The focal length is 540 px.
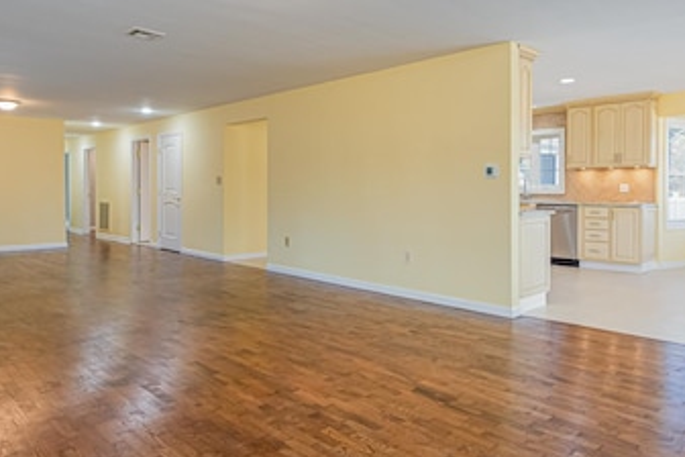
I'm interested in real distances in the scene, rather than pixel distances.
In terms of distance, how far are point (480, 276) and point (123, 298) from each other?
3692mm

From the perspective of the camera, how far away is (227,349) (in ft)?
13.4

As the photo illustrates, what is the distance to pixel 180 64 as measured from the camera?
18.7ft

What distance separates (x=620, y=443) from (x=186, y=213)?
834 centimetres

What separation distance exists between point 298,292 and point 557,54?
369cm

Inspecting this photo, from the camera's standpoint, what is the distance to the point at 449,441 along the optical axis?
256 cm

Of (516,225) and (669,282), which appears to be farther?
(669,282)

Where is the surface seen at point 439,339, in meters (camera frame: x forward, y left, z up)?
(4.24, -0.77, -0.85)

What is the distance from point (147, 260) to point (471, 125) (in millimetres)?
6001

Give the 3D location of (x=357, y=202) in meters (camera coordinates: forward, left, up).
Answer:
(6.37, -0.21, 0.32)

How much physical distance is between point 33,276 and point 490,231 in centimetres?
601

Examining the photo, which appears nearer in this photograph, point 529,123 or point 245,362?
point 245,362

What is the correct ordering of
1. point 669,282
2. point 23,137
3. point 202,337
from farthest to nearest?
point 23,137 > point 669,282 > point 202,337

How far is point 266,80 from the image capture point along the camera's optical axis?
6.56m

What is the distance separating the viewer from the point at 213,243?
9106mm

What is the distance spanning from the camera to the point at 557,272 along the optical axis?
7496mm

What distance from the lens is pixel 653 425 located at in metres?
2.65

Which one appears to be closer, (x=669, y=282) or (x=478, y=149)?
(x=478, y=149)

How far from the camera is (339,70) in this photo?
5.92 m

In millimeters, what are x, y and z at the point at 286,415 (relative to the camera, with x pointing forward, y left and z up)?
(2934, 271, -952)

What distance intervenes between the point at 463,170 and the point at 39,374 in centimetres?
372

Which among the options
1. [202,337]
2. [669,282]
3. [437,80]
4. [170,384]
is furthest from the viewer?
[669,282]

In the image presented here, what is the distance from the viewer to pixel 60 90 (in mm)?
7361
